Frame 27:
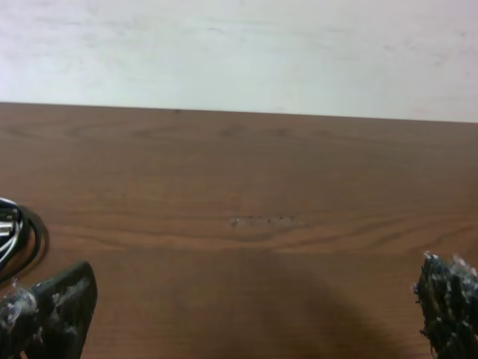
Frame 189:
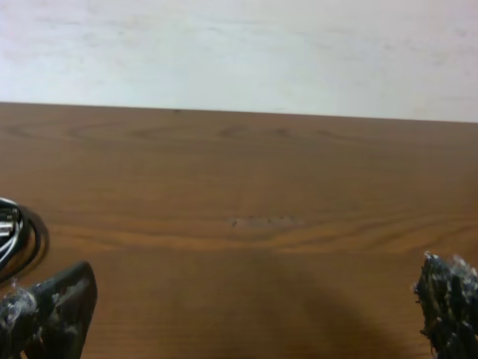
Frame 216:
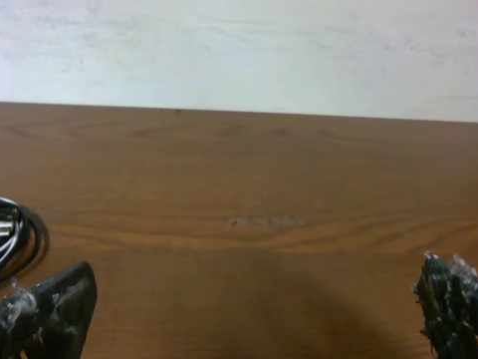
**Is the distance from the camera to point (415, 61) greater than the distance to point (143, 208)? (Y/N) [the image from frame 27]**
Y.

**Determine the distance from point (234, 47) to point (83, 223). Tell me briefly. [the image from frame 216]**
Straight line: 363 mm.

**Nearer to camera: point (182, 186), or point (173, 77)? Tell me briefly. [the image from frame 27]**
Point (182, 186) is nearer the lens.

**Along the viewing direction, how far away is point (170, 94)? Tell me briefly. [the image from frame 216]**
Around 581 mm.

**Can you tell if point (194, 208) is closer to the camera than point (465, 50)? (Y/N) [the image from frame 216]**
Y.

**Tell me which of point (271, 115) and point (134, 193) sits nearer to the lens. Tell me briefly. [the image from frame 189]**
Point (134, 193).

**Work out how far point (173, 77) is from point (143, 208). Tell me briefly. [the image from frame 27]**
Best guess: 292 mm.

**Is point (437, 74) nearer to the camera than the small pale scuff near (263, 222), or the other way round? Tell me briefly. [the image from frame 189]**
That's the small pale scuff near (263, 222).

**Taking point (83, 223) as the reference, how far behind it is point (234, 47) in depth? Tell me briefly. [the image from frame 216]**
Approximately 195 mm.

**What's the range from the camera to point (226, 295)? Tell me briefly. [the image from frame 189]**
Depth: 274 mm.

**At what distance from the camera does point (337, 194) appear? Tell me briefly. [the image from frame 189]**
Maybe 396 mm.

